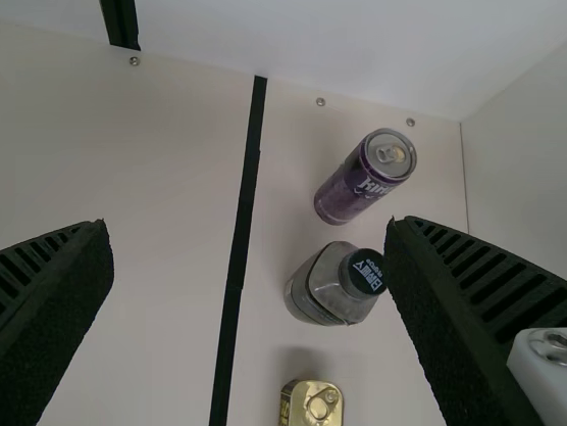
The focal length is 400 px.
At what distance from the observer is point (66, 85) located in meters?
0.481

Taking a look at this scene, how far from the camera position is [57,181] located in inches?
17.47

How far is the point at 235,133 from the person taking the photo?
517mm

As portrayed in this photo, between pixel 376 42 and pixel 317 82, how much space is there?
4.05 inches

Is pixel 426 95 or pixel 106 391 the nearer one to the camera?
pixel 106 391

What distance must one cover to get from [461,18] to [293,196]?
0.278m

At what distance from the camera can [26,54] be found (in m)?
0.482

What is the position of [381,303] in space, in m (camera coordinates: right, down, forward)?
(0.120, 0.111, 0.494)

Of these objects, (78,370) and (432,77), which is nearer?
(78,370)

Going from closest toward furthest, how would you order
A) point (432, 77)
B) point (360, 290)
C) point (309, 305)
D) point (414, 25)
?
point (360, 290) < point (309, 305) < point (414, 25) < point (432, 77)

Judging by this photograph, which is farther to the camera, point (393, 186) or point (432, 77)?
point (432, 77)

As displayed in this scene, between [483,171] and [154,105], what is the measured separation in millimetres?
449

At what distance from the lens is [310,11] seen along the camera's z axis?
1.459ft

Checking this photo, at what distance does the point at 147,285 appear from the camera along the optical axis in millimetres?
434

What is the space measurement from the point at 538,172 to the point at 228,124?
14.84 inches

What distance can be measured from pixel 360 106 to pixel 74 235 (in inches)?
20.92

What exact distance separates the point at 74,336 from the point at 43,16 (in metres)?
0.532

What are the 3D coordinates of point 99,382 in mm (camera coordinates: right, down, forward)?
(-183, 168, 395)

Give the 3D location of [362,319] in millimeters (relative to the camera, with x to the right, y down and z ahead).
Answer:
(69, 93, 355)

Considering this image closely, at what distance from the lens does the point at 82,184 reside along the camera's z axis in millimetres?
450

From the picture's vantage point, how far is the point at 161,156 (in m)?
0.483

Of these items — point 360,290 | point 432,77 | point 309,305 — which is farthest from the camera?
point 432,77

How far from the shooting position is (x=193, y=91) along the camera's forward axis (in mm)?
521
